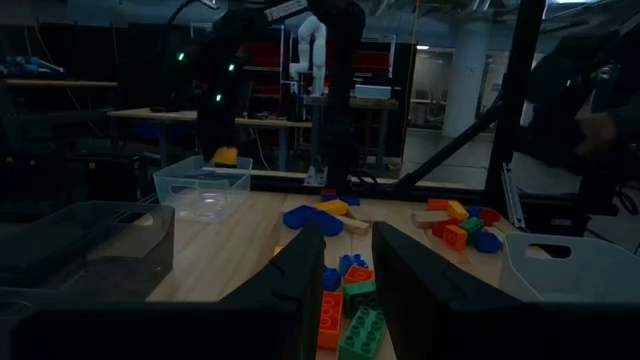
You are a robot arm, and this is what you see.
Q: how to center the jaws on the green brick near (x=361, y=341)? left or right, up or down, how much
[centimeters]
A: right by 2.7, down by 19.2
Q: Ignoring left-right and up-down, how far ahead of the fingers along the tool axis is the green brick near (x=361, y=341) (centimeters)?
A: 14.2
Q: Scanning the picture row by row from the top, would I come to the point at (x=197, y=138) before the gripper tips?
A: yes
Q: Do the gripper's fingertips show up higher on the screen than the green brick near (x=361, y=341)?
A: yes
